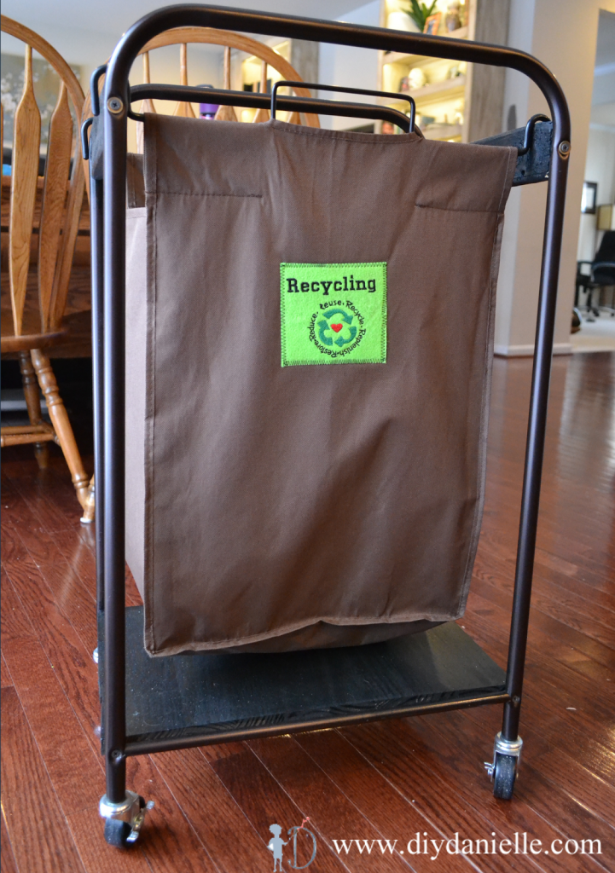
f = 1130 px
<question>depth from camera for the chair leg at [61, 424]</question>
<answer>227.9 centimeters, roughly.</answer>
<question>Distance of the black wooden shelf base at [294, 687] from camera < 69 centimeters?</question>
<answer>nope</answer>
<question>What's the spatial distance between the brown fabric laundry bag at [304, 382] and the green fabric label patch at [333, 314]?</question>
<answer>~7.7 centimeters</answer>
